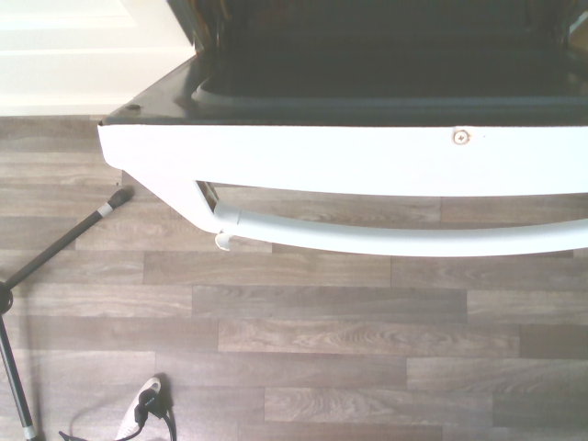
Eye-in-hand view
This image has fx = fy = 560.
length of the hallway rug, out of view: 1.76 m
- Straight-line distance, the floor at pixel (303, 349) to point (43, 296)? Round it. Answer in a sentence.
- The direct distance between the floor at pixel (303, 349) and point (43, 296) works out to 0.51 m.
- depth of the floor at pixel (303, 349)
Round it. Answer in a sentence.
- From the lens, the floor at pixel (303, 349) is about 1.08 m away.
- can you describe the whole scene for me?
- the camera is looking down at an open appliance door, white along its edge with a curved white handle and a dark inner side. below it is a grey-brown wood-look floor, with black tripod-like legs on the left and some cords near the bottom. there's a white panelled surface in the top left corner.
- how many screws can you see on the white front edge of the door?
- there's one screw visible.
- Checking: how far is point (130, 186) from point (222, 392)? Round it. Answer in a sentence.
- distance from point (130, 186) to point (222, 392) is roughly 0.44 m
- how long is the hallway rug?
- the hallway rug is 1.76 m long.
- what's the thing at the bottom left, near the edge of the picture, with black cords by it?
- it looks like a white power strip with a black plug in it.
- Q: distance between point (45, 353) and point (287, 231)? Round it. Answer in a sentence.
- As the crow flies, point (45, 353) to point (287, 231) is 0.85 m.
